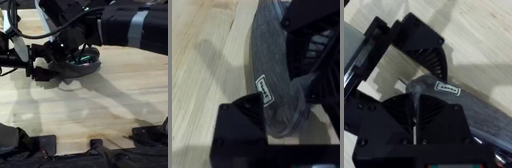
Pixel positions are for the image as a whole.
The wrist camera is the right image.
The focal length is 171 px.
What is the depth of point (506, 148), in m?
0.204
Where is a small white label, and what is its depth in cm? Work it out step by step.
Location: (448, 87)
Edge pixels: (435, 84), (460, 93)
Size in the image = √((460 - 435)² + (93 - 84)²) = 27 px
Physical size ≈ 3.7 cm
Distance = focal length · physical size / size in the image = 171 · 3.7 / 27 = 23.4 cm
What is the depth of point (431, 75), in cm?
27.2
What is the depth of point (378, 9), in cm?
32.5
